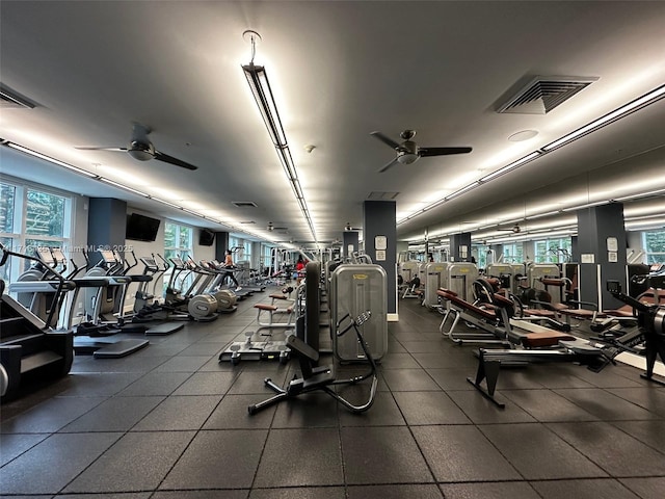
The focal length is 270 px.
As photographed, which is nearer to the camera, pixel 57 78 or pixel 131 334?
pixel 57 78

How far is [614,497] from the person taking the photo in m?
1.57

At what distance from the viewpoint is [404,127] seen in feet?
10.2

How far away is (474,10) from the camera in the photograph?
1.67 m

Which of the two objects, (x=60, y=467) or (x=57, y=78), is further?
(x=57, y=78)

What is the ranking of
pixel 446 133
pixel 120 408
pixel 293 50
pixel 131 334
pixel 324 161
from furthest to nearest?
1. pixel 131 334
2. pixel 324 161
3. pixel 446 133
4. pixel 120 408
5. pixel 293 50

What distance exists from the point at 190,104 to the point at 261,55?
1023 millimetres

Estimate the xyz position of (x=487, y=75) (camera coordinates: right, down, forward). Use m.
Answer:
(1.27, -1.43, 2.24)

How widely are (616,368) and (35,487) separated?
5.68 metres

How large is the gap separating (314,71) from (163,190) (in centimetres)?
512

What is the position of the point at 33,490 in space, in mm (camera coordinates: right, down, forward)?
(-1762, 1418, 1614)

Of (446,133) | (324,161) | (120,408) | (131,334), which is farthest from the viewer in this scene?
(131,334)

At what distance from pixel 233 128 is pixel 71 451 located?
10.3 feet

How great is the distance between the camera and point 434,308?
25.1 ft

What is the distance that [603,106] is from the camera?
271cm

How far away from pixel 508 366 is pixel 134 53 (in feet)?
16.2

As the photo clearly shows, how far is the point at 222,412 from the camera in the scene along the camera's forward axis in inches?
96.0

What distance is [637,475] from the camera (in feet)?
5.67

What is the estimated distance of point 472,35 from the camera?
1.86 metres

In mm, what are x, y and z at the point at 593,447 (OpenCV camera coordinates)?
(1897, 1437, 1987)

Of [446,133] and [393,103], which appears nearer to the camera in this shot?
[393,103]

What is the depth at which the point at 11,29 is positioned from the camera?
1805mm

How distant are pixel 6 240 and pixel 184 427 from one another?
222 inches
